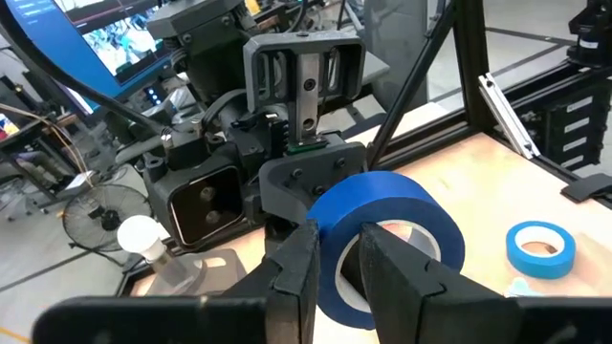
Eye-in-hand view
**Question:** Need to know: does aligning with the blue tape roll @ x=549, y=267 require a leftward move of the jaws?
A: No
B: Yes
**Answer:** A

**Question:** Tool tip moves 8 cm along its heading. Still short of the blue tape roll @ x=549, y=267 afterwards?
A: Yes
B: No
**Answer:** A

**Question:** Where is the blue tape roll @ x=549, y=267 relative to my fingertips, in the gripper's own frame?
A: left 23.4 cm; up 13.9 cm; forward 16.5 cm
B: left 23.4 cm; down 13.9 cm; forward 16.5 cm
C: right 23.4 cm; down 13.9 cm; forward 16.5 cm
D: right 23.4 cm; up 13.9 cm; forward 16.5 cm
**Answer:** C

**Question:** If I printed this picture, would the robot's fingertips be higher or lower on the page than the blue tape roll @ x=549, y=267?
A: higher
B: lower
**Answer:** A

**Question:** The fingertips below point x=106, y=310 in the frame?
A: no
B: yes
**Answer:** A

